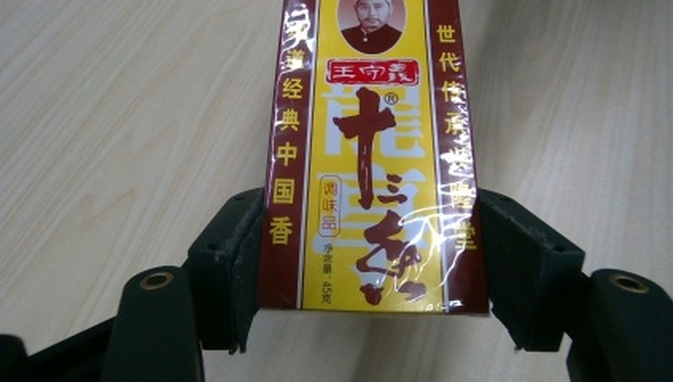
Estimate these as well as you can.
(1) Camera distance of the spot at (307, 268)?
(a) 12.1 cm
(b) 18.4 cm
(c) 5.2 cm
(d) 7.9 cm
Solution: (d)
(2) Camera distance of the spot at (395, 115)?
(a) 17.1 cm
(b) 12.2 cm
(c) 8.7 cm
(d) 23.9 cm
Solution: (c)
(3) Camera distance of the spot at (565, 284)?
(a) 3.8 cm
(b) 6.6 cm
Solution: (b)
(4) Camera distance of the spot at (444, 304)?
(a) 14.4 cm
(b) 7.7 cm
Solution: (b)
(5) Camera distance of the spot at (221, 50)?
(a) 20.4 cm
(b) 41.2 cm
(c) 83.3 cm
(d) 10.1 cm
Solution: (a)
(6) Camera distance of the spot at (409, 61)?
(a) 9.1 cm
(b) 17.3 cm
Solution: (a)
